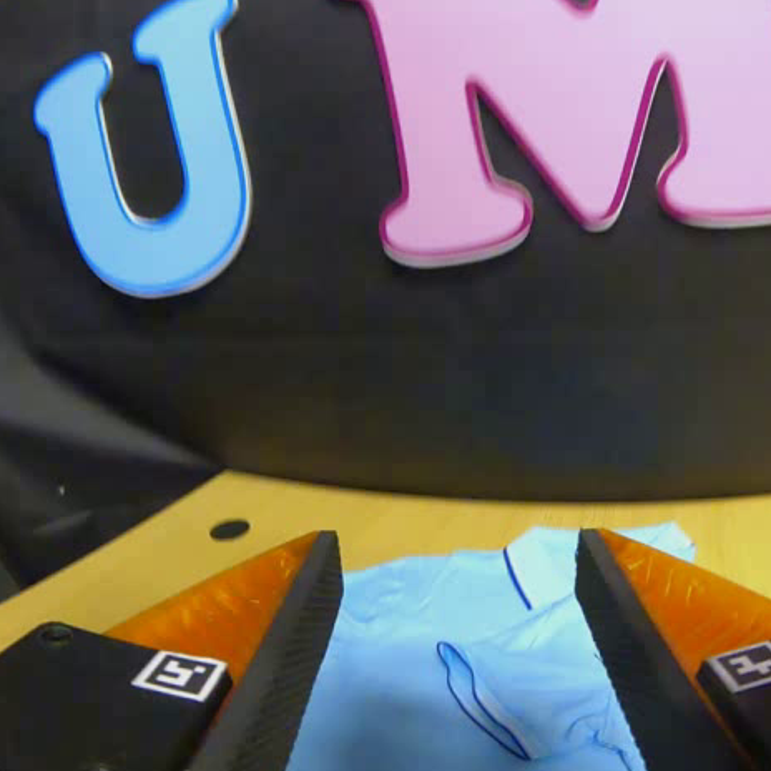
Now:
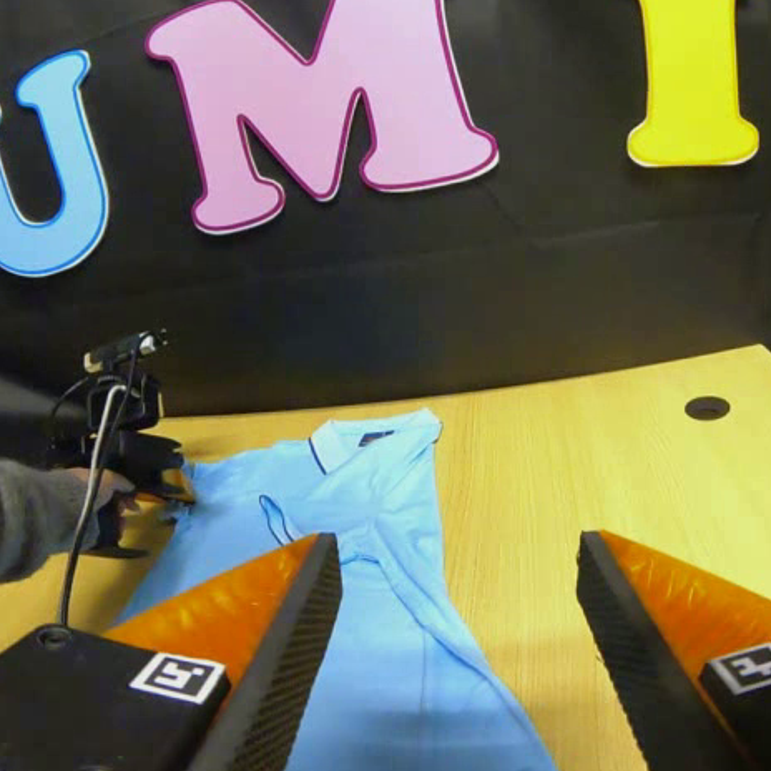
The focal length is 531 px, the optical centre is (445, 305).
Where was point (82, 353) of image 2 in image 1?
[202, 399]
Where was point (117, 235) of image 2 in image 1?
[260, 250]
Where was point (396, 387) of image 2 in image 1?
[636, 491]
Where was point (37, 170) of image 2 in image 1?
[154, 149]
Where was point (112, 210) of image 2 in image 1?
[255, 213]
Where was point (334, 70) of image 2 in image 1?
[624, 27]
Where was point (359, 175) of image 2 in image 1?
[657, 192]
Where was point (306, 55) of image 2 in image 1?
[579, 0]
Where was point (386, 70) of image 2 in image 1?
[702, 36]
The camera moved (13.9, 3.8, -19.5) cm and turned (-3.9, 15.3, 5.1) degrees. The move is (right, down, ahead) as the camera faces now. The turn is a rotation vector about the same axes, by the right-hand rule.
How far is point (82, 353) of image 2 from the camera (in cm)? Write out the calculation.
Same point in image 1: (202, 399)
Lens distortion: too large to triangulate
Depth by eye: about 66.3 cm
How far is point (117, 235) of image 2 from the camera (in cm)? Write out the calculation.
Same point in image 1: (260, 250)
Lens distortion: too large to triangulate
Depth by eye: about 58.5 cm
